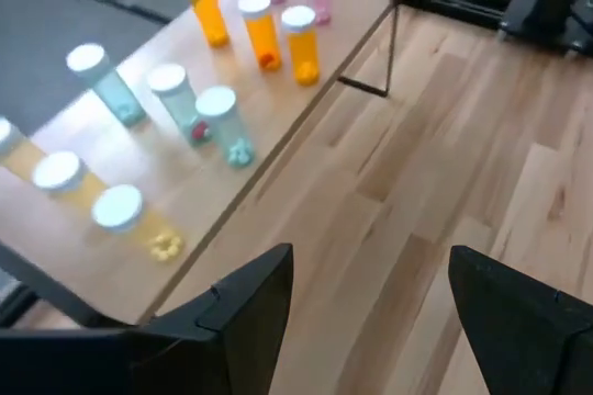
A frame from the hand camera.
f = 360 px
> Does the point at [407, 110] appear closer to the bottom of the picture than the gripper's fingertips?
no
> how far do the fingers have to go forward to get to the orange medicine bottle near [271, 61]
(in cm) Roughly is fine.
roughly 25 centimeters
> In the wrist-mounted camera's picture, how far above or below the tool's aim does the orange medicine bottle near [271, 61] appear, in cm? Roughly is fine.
up 6 centimeters
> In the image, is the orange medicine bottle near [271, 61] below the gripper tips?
no
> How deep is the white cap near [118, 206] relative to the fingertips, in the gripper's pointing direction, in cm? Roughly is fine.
roughly 8 centimeters
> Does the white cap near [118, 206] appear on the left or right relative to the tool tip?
left
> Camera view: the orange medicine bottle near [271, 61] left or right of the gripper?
left
